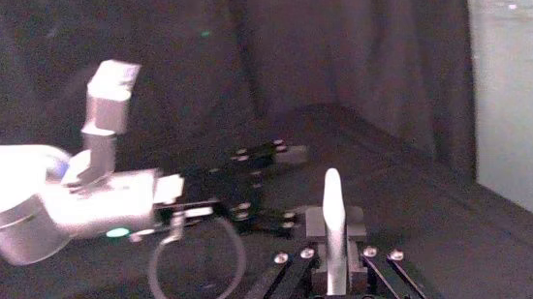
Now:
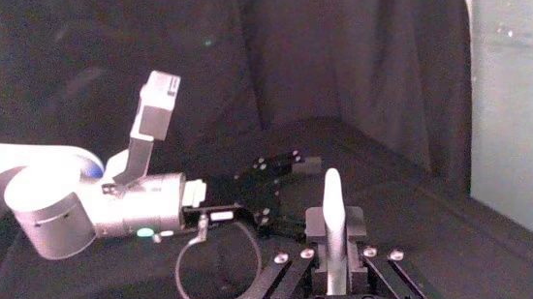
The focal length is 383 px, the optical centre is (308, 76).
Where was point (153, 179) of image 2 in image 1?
[123, 176]
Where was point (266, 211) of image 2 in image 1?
[245, 205]
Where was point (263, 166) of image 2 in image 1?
[243, 158]
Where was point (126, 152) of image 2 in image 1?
[88, 149]
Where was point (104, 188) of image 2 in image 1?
[69, 187]
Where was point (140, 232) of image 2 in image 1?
[111, 233]
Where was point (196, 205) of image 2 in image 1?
[170, 202]
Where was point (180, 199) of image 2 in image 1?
[153, 196]
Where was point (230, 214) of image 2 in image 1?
[207, 209]
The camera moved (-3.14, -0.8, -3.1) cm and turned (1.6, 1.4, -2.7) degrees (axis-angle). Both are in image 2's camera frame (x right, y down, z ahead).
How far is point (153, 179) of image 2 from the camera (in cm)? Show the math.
In image 1: (123, 176)
Lens distortion: small
Corrected for the turn = (123, 176) rotated by (-1.6, -1.4, 2.7) degrees = (105, 180)
Disparity in x = 105 - 153 = -48 px
Pixels from centre = 105 - 308 = -203 px
Depth = (focal length * move right - pixels from centre * move ahead) / disparity = (383 * (-3.14) - (-203) * (-3.1)) / (-48) = (-1202.62 - 629.3) / (-48) = -1831.92 / (-48) = 38.2 cm
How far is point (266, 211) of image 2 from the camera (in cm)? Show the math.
In image 1: (245, 205)
Lens distortion: small
Corrected for the turn = (245, 205) rotated by (-1.6, -1.4, 2.7) degrees = (228, 214)
Disparity in x = 228 - 266 = -38 px
Pixels from centre = 228 - 308 = -80 px
Depth = (focal length * move right - pixels from centre * move ahead) / disparity = (383 * (-3.14) - (-80) * (-3.1)) / (-38) = (-1202.62 - 248) / (-38) = -1450.62 / (-38) = 38.2 cm
